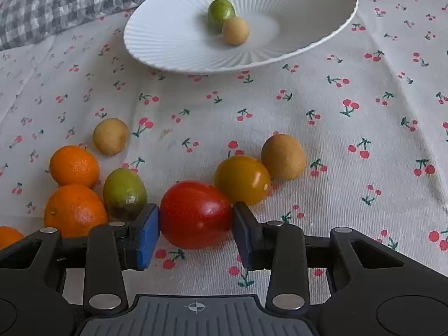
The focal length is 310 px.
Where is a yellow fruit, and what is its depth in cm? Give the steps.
Pixel: (284, 158)
Edge pixels: (283, 134), (283, 180)
Span in pixels = 180 - 134 = 46 px
Real span ≈ 2.6 cm
Distance = focal length × real span / span in pixels = 310 × 2.6 / 46 = 17.5 cm
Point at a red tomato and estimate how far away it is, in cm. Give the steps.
Pixel: (195, 214)
Edge pixels: (195, 181), (195, 248)
Span in pixels = 248 - 181 = 67 px
Real span ≈ 3.1 cm
Distance = focal length × real span / span in pixels = 310 × 3.1 / 67 = 14.3 cm
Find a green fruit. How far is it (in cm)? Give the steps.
Pixel: (125, 197)
Edge pixels: (103, 194), (146, 194)
Span in pixels = 146 - 103 = 43 px
Real span ≈ 2.7 cm
Distance = focal length × real span / span in pixels = 310 × 2.7 / 43 = 19.5 cm
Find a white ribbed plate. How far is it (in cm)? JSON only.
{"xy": [293, 4], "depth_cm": 28.4}
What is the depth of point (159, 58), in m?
0.24
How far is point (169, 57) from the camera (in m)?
0.25
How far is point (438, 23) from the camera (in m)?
0.23
